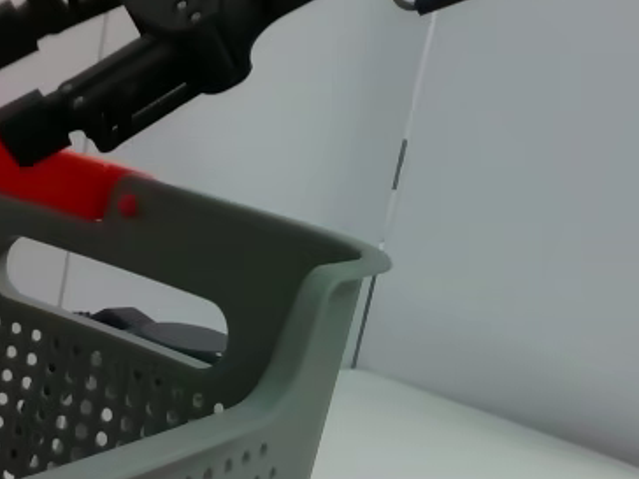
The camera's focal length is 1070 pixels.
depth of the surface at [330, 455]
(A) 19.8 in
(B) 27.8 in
B
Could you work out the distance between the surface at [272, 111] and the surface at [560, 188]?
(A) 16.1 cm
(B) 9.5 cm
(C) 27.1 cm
C
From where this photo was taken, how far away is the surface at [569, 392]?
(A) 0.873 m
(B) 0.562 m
A
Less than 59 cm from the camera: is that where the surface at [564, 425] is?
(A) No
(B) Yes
A
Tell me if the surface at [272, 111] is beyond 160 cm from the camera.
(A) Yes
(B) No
B
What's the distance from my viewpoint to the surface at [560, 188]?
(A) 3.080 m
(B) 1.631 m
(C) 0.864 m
C
